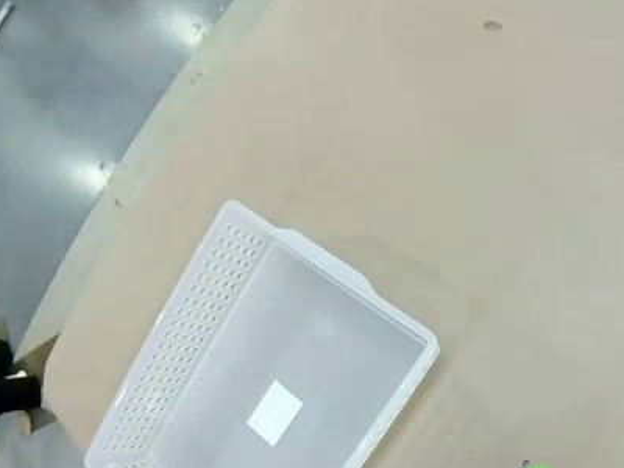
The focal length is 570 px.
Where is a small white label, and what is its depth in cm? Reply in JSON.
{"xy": [273, 412], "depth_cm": 49.8}
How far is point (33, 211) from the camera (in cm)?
190.5
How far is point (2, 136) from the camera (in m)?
2.079
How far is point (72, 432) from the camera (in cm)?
59.0
